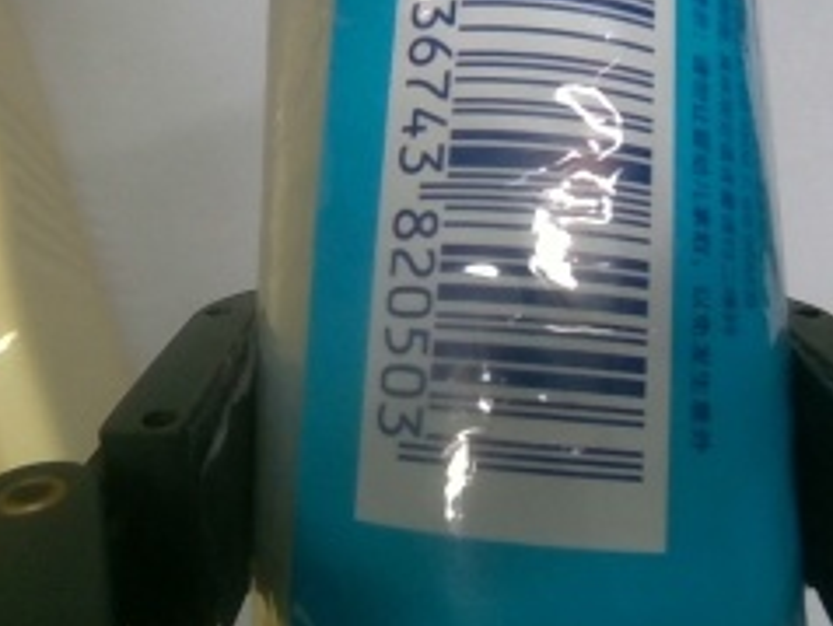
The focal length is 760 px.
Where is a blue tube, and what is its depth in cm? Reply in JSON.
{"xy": [526, 225], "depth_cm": 7.0}
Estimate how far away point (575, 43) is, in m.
0.073
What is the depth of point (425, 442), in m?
0.067
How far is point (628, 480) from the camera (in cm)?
6.7
